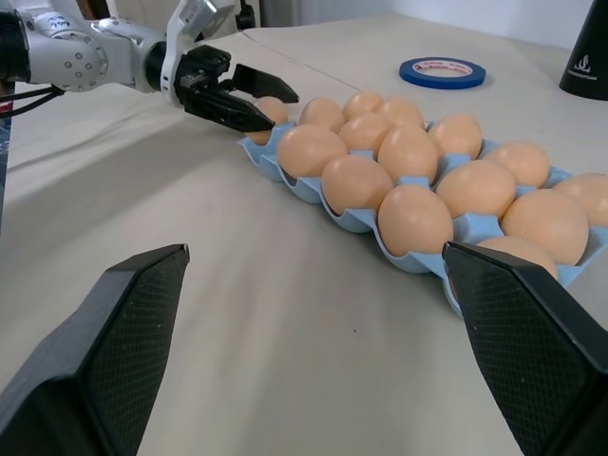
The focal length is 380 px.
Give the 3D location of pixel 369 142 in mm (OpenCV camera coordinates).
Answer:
(54, -64, 288)

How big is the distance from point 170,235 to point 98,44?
19.9 centimetres

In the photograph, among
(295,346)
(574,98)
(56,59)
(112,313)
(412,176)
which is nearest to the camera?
(112,313)

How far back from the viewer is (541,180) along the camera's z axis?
0.251 metres

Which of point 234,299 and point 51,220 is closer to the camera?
point 234,299

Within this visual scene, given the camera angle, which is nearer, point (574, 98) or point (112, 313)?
point (112, 313)

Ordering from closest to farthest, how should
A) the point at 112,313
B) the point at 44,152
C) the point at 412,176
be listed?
the point at 112,313
the point at 412,176
the point at 44,152

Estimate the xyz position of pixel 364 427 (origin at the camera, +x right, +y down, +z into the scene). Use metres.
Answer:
(0.028, 0.087, 0.159)

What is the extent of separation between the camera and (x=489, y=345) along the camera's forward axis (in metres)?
0.081

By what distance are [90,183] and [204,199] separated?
0.363 ft

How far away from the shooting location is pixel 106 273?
0.248 feet

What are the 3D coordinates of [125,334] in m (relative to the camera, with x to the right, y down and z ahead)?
(-0.031, 0.020, 0.066)

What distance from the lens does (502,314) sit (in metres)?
0.077

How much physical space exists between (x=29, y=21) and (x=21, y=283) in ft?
0.705

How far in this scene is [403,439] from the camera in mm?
155

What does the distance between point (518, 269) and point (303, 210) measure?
0.720 ft

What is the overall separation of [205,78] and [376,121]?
0.547ft

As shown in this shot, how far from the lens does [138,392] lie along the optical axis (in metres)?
0.070

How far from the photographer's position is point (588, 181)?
0.231m

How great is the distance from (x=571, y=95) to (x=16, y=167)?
63.7 cm

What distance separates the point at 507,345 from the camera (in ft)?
0.244

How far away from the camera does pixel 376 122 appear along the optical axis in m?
0.293
